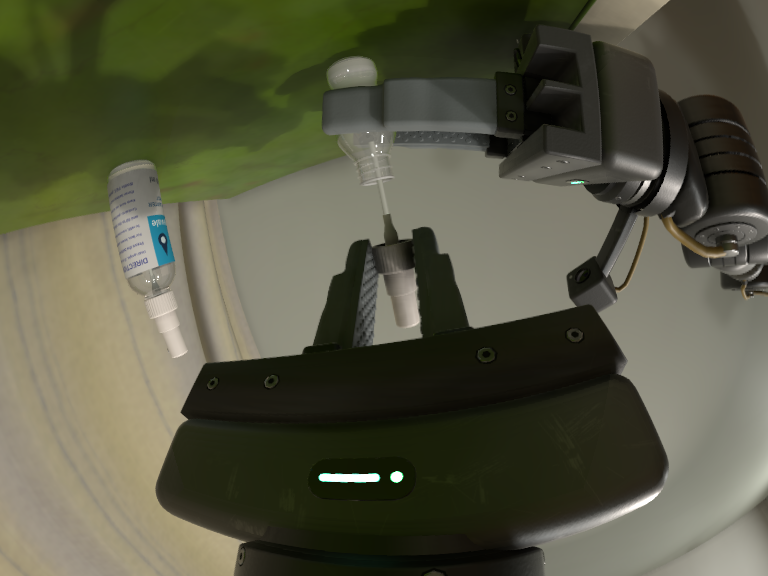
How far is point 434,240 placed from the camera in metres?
0.130

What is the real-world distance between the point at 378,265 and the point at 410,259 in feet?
0.052

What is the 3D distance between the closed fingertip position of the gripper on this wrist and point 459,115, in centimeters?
7.5

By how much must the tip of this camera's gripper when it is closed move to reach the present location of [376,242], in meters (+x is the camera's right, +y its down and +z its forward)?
(-0.015, -0.039, 0.225)

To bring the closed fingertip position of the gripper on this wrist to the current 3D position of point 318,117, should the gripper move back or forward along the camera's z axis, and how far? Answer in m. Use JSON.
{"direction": "forward", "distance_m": 0.039}

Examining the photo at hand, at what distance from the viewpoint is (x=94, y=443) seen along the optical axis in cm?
15.0

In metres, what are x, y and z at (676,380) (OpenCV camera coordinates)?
(0.531, 0.168, 0.329)

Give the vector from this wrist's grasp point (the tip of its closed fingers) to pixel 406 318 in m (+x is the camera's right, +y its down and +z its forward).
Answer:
(0.006, 0.035, -0.003)

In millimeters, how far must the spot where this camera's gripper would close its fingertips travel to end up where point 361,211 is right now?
234

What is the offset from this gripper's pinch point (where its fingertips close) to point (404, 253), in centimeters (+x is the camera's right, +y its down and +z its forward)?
(0.4, 0.3, -1.4)

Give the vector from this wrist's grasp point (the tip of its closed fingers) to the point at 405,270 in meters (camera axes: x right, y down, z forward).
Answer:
(0.005, 0.011, -0.012)

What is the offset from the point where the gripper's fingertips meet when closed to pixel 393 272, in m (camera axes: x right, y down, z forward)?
(-0.001, 0.012, -0.012)

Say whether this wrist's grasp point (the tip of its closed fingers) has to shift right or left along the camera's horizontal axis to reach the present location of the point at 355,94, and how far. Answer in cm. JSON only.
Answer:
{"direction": "left", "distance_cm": 1.7}

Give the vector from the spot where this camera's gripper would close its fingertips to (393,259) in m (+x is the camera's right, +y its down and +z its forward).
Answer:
(-0.001, 0.006, -0.014)

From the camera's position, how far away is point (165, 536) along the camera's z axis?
177 millimetres

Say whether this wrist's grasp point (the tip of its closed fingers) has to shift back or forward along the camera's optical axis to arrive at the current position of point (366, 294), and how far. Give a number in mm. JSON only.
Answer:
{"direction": "back", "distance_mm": 32}

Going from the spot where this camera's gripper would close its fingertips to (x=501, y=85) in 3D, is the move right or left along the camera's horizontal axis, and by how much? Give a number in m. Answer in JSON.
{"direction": "right", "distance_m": 0.039}

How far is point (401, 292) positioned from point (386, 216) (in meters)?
0.038

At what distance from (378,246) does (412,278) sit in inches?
0.97

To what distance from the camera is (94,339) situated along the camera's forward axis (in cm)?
18.5
